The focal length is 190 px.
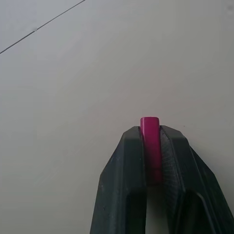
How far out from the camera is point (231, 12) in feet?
0.53

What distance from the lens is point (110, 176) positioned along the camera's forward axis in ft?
0.22

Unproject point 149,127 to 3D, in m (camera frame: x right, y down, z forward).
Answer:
(0.015, 0.005, 0.090)

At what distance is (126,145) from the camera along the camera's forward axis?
73 mm

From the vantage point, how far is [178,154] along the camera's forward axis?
67mm

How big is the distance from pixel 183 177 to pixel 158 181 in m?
0.02

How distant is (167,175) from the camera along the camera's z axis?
0.236ft

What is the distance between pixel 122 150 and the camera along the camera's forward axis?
72 mm

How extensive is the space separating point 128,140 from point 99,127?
1.61 inches

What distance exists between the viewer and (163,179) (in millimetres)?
77

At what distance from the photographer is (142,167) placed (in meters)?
0.07

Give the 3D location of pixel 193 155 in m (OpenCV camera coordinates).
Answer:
(0.028, 0.014, 0.068)

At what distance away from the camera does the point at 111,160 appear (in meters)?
0.07

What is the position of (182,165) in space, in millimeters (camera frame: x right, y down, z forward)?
(22, 17, 63)

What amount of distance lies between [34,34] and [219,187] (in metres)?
0.18

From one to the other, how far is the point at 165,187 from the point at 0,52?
0.16 m

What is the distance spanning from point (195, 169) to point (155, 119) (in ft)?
0.11
